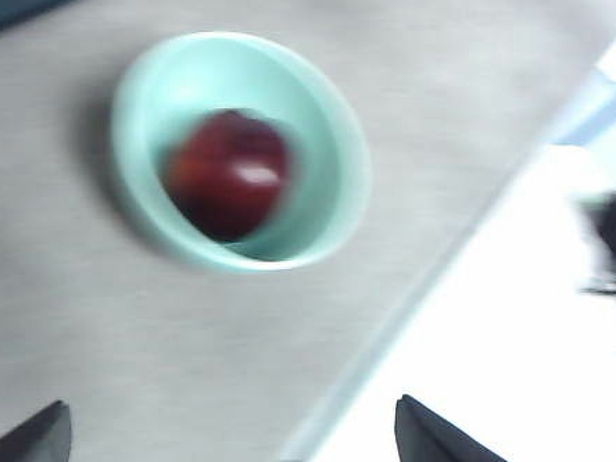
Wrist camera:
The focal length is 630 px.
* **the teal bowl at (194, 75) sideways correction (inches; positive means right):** -0.8
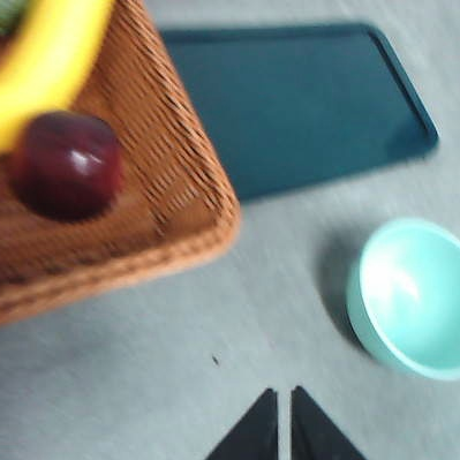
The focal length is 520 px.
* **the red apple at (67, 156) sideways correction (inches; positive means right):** -4.7
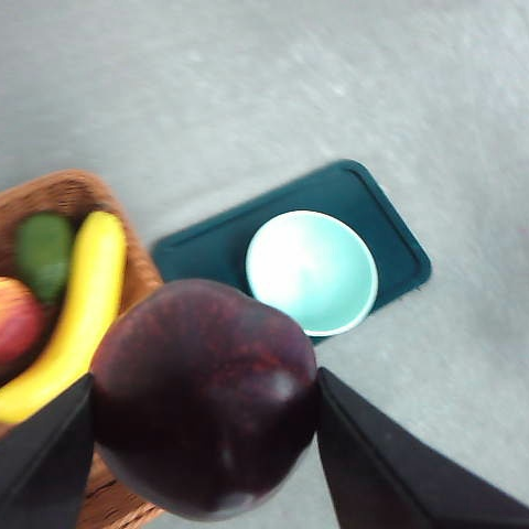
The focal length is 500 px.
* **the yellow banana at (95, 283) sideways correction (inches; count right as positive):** -3.7
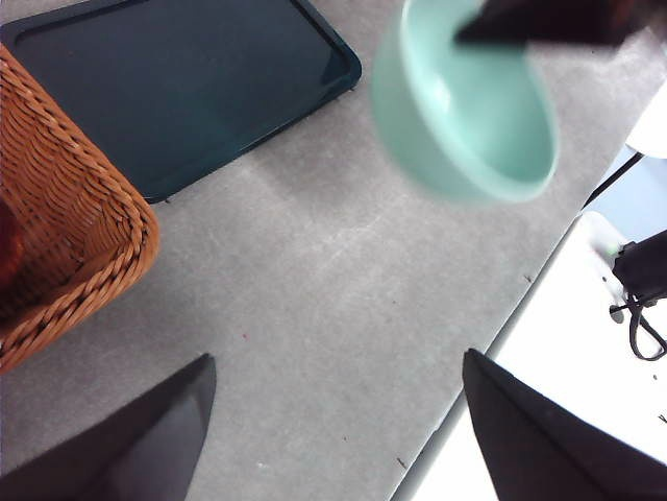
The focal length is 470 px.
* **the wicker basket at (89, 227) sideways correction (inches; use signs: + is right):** -5.8
